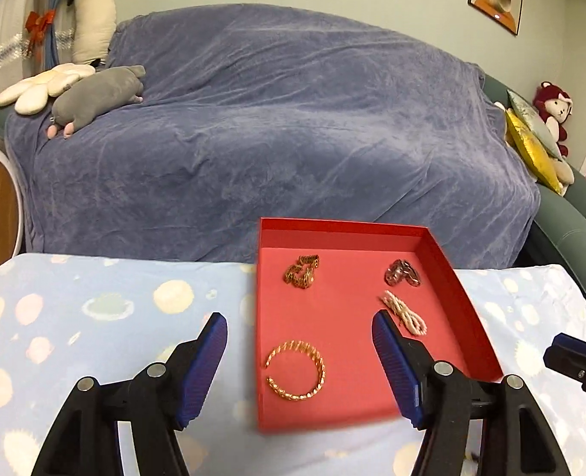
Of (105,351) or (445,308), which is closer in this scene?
(105,351)

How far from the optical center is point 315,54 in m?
0.91

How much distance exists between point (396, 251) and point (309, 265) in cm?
14.2

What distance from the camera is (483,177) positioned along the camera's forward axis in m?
0.78

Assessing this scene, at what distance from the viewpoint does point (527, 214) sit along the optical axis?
825 millimetres

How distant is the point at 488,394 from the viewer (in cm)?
5.8

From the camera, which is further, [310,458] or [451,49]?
[451,49]

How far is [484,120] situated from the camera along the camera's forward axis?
3.380ft

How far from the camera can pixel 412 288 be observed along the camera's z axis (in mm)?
327

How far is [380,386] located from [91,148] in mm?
928

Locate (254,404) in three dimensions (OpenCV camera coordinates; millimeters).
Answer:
(-36, 146, 200)

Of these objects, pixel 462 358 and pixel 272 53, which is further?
pixel 272 53

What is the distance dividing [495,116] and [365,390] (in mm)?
1581

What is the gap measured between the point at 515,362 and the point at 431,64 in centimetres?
140.5

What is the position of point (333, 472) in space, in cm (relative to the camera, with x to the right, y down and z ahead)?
(3.3, 19.6, 15.5)

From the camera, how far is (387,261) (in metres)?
0.36

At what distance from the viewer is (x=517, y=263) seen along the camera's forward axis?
94.5 cm

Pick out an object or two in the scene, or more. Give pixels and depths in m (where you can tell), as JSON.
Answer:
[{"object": "blue-grey throw", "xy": [281, 125], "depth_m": 0.737}, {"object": "gold bangle", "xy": [296, 375]}, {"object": "red tray", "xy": [342, 230], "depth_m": 0.346}, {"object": "pearl bracelet", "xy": [404, 318]}, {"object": "gold watch", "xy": [302, 270], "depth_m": 0.326}]
